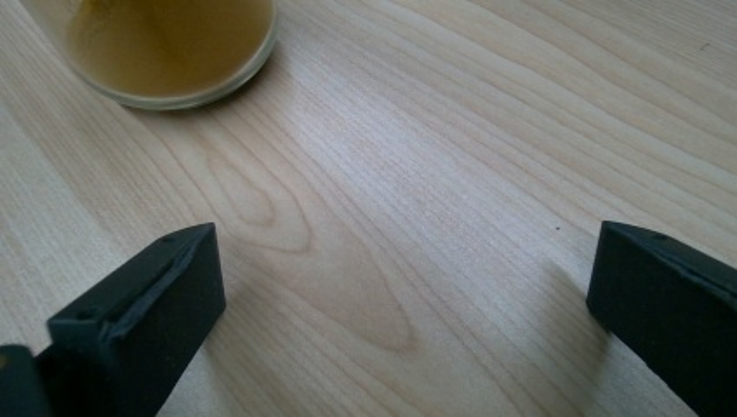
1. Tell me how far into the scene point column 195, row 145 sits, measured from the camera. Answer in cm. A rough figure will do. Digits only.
14
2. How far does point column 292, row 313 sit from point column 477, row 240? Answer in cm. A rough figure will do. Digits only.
6
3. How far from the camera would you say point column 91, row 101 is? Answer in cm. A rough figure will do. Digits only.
15
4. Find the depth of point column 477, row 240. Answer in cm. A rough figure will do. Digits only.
12
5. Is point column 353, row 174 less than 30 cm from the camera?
Yes.
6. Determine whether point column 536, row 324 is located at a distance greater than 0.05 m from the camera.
Yes.
